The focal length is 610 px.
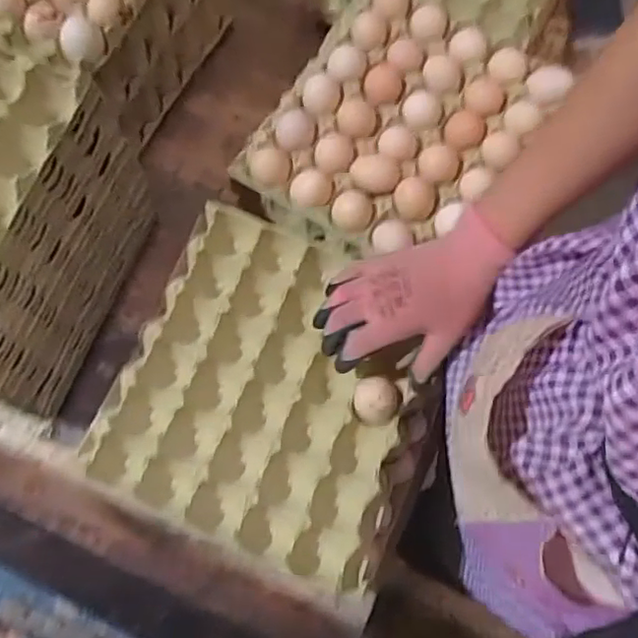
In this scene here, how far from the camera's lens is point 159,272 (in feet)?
2.645

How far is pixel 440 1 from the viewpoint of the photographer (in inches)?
31.56

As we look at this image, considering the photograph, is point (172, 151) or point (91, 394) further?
point (172, 151)

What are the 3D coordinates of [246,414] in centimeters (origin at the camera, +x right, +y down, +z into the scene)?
(-7.1, 9.4, 59.9)

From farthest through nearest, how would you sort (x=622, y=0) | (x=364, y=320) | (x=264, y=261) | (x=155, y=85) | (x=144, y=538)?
(x=622, y=0) > (x=155, y=85) > (x=144, y=538) > (x=264, y=261) > (x=364, y=320)

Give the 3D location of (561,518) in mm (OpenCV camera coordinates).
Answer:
(132, 108, 330)

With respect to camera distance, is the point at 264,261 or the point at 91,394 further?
the point at 91,394

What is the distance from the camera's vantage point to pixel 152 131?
32.28 inches

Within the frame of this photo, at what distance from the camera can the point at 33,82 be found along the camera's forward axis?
1.674ft

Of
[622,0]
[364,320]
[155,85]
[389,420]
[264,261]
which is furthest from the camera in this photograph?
[622,0]

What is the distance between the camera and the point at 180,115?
2.718 feet

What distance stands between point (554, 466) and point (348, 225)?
0.353 meters

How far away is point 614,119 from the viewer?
39.8 cm

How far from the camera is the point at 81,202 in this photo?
0.581 metres

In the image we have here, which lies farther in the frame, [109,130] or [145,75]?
[145,75]

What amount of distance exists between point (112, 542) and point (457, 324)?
46.9 cm

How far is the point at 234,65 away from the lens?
87.5 centimetres

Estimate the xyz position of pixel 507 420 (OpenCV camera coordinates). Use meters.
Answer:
(0.111, 0.060, 0.358)

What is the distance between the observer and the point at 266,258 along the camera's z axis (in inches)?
24.87

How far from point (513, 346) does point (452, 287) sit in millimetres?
95

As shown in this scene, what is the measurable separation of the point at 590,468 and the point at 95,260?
1.723 ft

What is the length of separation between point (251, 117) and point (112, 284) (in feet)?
0.961

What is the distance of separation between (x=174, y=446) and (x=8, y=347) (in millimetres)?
176
